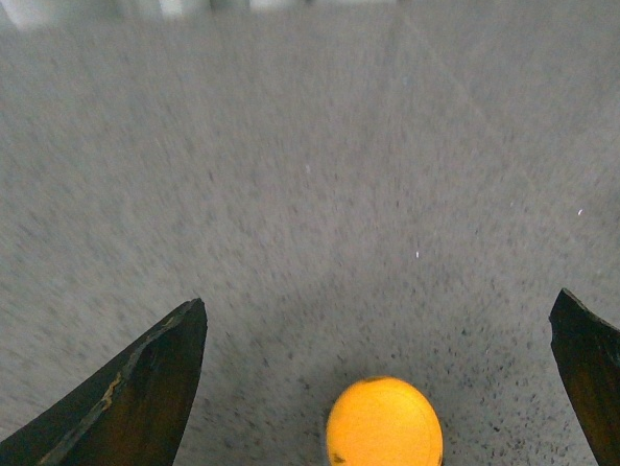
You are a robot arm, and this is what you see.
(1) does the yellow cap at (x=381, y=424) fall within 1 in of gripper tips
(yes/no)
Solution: no
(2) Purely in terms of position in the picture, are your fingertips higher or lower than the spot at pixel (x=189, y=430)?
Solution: higher
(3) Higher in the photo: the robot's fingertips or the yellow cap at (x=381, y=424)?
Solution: the robot's fingertips
